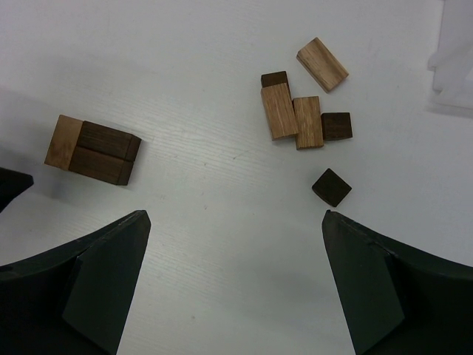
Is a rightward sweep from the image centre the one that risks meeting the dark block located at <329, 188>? yes
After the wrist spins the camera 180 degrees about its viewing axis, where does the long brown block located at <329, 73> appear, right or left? left
